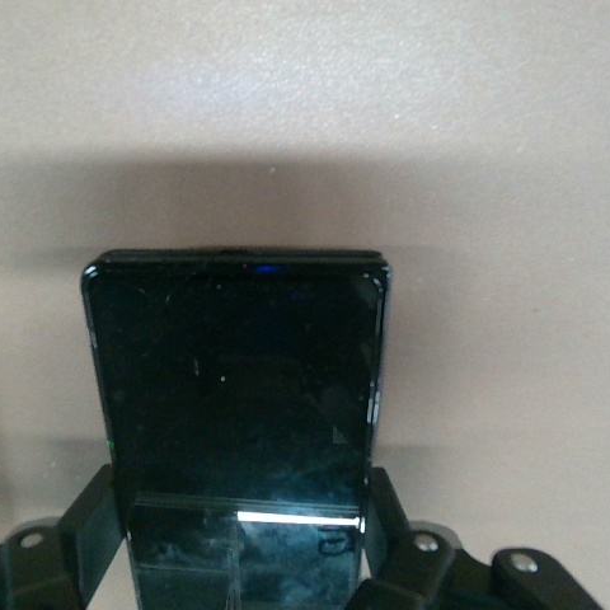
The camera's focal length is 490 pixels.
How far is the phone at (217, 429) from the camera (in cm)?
12.8
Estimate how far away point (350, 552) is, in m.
0.140
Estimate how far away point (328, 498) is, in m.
0.134
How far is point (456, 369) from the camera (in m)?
0.143
